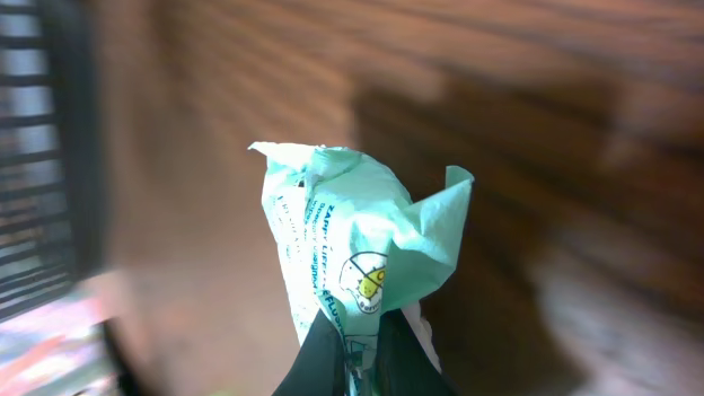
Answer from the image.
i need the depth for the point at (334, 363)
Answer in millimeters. approx. 63 millimeters
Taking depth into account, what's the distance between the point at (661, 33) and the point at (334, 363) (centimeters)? approx. 9.2 centimeters
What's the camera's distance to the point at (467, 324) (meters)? approx. 0.118 meters
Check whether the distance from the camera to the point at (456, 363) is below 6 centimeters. no
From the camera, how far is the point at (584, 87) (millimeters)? approx. 85 millimeters
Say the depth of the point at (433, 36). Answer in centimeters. approx. 10.9 centimeters
